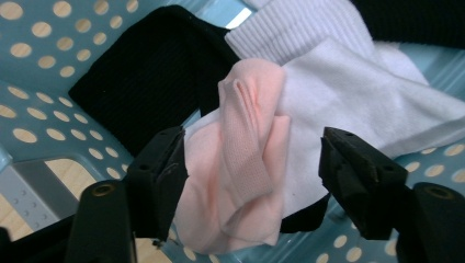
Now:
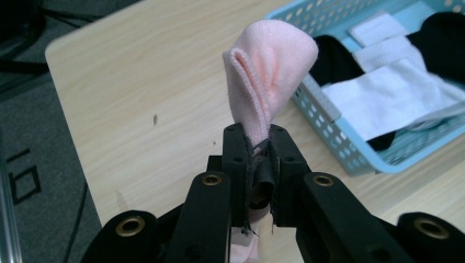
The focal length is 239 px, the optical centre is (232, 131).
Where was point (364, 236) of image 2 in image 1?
on the gripper
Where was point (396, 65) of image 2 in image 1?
[309, 60]
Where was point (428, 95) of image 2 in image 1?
[381, 113]
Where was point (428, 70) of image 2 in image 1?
[379, 40]
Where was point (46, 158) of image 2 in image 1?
out of view
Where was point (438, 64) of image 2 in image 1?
[397, 24]
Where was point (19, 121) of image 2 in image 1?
out of view
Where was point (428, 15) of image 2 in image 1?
out of view
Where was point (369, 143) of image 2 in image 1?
[283, 223]
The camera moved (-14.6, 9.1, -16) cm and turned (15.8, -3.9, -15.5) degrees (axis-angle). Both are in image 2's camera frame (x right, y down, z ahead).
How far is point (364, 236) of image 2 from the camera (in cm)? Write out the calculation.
Match in image 1: it moves with the camera, so can't triangulate
Estimated depth ~ 4.8 cm
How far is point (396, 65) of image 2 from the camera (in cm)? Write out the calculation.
Match in image 1: (309, 60)
Lens distortion: small
Without the rotation = (309, 60) rotated by (-15.8, 3.9, 15.5) degrees = (332, 151)
Disparity in y = 151 - 65 = 86 px
Pixels from centre = 151 - 131 = 20 px
Depth = (focal length * move down - pixels from centre * move ahead) / disparity = (239 * 9.1 - 20 * (-16)) / 86 = (2174.9 - (-320)) / 86 = 2494.9 / 86 = 29.0 cm
